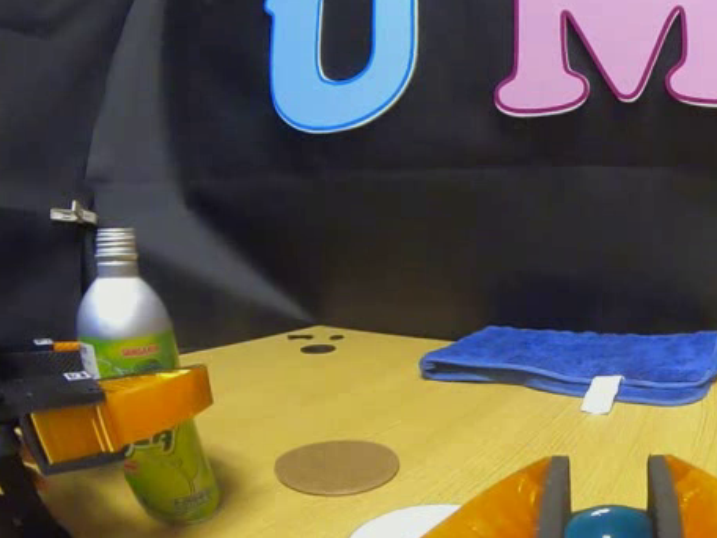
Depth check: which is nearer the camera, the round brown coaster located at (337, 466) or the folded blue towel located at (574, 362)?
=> Looks like the round brown coaster.
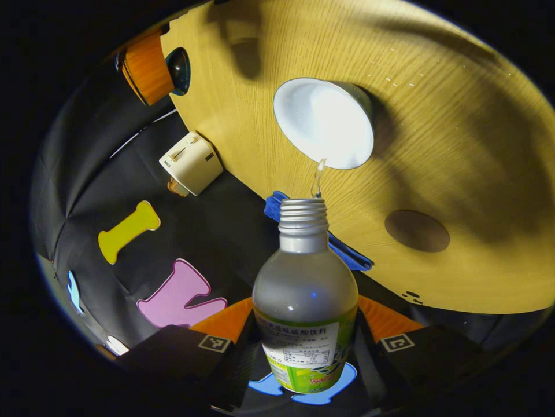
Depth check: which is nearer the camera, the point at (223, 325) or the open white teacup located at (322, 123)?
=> Looks like the point at (223, 325).
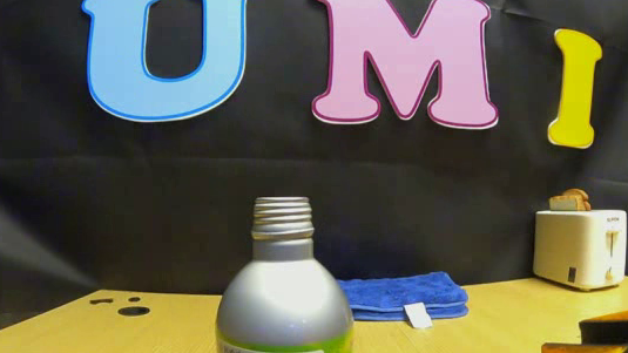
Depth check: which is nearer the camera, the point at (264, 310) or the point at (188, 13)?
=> Looks like the point at (264, 310).
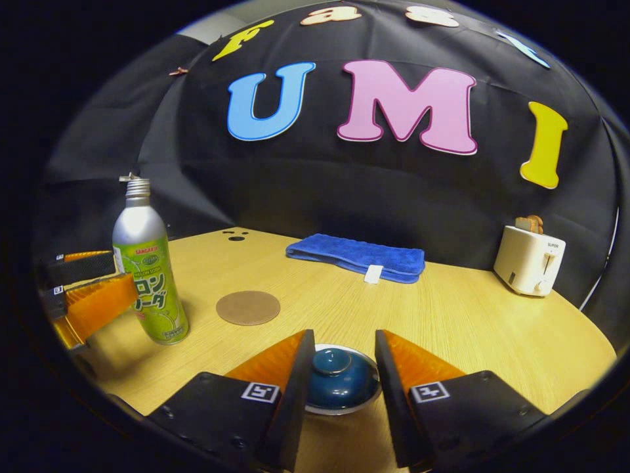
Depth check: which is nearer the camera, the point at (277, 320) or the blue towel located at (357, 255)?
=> Looks like the point at (277, 320).
